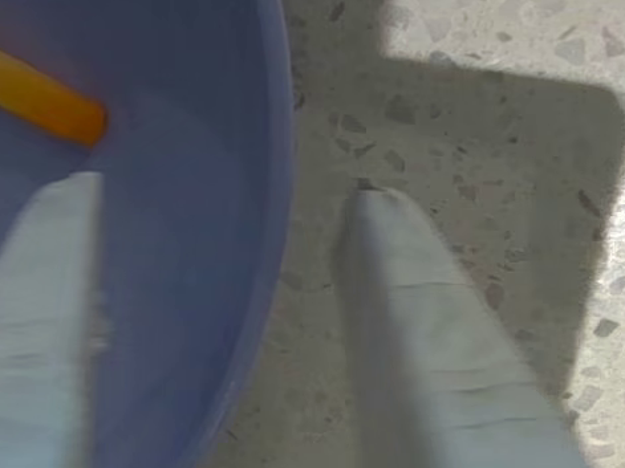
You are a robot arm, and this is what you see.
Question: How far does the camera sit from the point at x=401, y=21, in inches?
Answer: Roughly 5.9in.

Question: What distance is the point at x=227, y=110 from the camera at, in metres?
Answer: The point at x=227, y=110 sits about 0.148m away.

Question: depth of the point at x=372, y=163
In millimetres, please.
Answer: Approximately 156mm.

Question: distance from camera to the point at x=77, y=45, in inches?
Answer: I'd say 6.0in.

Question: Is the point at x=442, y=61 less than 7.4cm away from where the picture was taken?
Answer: no

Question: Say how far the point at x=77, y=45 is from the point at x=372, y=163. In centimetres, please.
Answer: approx 5.7cm

